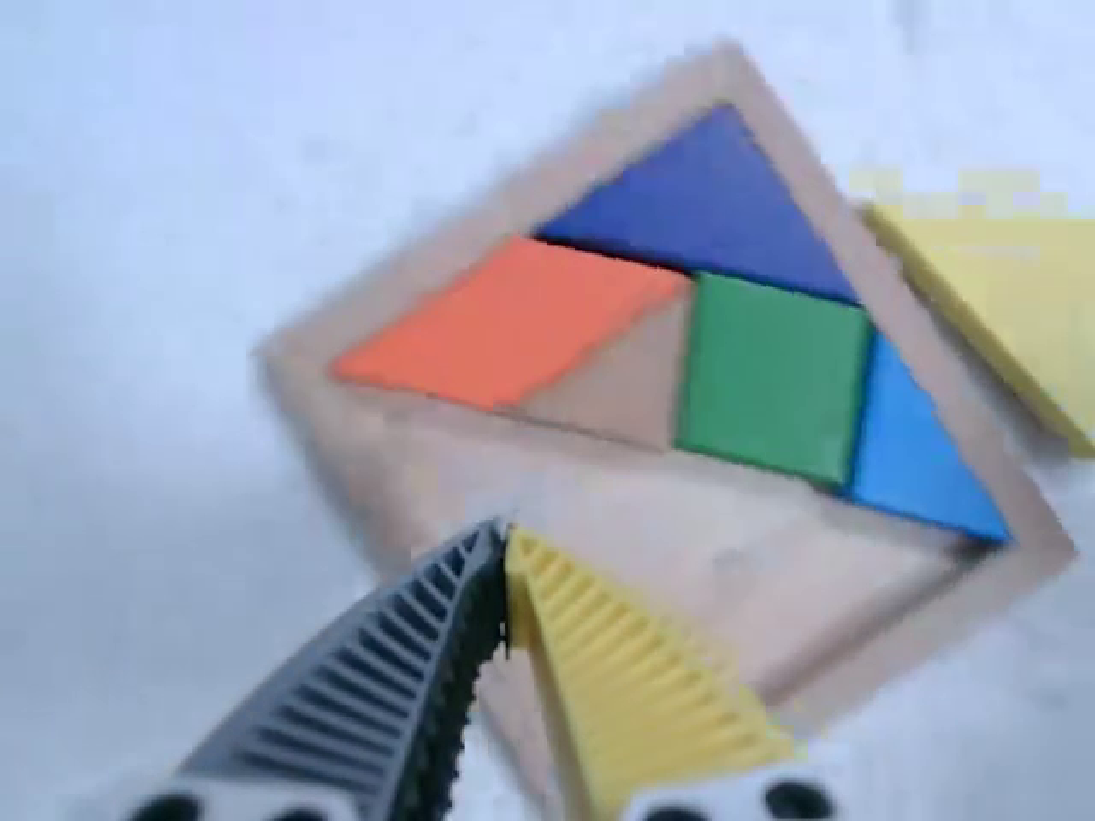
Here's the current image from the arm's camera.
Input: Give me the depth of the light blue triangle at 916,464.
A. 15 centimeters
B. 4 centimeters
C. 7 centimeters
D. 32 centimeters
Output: A.
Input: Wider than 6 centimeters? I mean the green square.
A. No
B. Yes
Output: A.
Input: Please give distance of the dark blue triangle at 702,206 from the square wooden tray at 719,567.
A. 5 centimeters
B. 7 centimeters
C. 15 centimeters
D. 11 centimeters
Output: B.
